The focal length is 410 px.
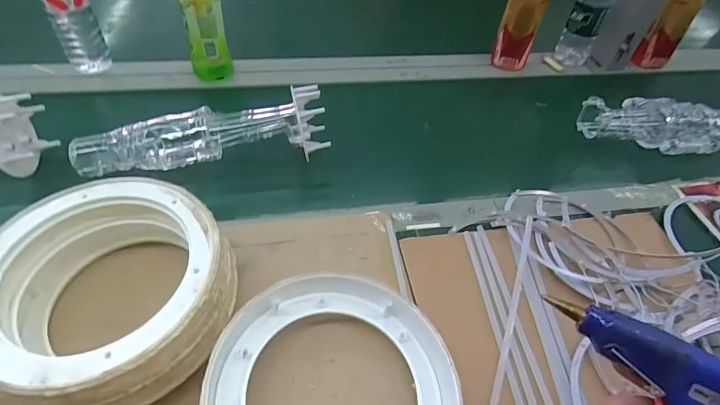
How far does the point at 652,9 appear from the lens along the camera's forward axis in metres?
0.749

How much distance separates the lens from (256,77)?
2.557ft

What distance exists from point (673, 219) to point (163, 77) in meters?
0.832

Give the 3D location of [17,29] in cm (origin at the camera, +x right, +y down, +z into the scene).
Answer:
(-78.6, -39.7, 95.0)

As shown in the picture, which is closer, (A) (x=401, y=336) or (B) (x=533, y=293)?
(A) (x=401, y=336)

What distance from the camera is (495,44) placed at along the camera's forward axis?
31.49 inches

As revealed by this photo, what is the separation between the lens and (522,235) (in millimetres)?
519

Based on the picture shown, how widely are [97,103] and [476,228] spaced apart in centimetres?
64.5

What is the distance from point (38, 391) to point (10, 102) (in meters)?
0.420

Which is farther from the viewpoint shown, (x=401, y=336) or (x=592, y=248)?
(x=592, y=248)

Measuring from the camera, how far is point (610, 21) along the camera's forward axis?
794mm

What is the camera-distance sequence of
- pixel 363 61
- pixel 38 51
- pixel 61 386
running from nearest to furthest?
pixel 61 386 < pixel 363 61 < pixel 38 51

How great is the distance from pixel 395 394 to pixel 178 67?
67.1 cm

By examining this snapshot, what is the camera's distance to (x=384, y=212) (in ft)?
1.807

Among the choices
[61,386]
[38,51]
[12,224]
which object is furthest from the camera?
[38,51]

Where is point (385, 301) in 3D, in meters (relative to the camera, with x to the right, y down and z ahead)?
(0.026, 0.101, 0.423)

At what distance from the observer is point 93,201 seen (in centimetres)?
40.7

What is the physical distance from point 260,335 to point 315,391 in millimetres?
75

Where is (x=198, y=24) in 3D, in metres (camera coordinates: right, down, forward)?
(-0.250, -0.275, 0.641)

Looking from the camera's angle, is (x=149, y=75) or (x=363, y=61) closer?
(x=149, y=75)

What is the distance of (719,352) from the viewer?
0.431 m

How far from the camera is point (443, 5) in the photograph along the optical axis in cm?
91.9

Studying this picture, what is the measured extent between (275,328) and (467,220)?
0.282m
